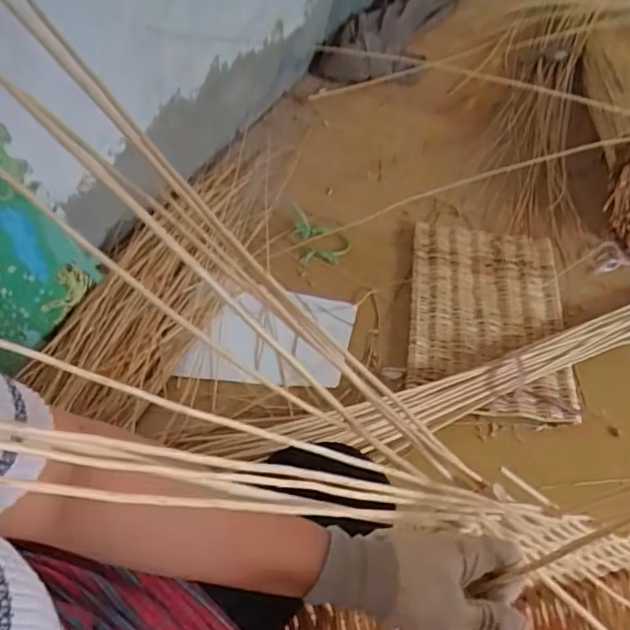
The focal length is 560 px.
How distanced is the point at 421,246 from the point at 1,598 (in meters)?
1.12

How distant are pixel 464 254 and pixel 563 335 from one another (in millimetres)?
278

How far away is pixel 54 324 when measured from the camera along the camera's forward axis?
3.387ft

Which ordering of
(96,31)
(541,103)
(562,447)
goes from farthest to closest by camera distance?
(541,103), (562,447), (96,31)

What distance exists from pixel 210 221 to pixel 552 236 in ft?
3.84

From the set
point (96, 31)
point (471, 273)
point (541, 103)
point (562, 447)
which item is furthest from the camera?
point (541, 103)

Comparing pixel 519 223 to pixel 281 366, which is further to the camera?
pixel 519 223

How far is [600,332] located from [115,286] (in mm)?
960

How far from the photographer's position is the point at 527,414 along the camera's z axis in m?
1.02

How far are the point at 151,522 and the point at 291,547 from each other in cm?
9.5

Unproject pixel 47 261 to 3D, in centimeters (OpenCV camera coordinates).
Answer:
(-47.4, -9.5, 99.2)

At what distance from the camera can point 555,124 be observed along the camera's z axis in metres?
1.44

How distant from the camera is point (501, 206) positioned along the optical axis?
1351 millimetres

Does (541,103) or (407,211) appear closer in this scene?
(407,211)

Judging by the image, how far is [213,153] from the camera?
1496mm

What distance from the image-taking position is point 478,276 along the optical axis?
1227 millimetres

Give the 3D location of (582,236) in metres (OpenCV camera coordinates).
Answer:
(0.651, -0.191, 1.360)

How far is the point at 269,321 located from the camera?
3.961 feet

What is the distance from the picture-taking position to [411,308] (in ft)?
3.83

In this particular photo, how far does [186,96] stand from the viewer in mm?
1294

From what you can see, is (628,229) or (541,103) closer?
(628,229)

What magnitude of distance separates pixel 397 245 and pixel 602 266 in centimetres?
46.1

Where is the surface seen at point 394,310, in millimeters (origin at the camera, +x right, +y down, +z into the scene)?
(167, -10, 1178)
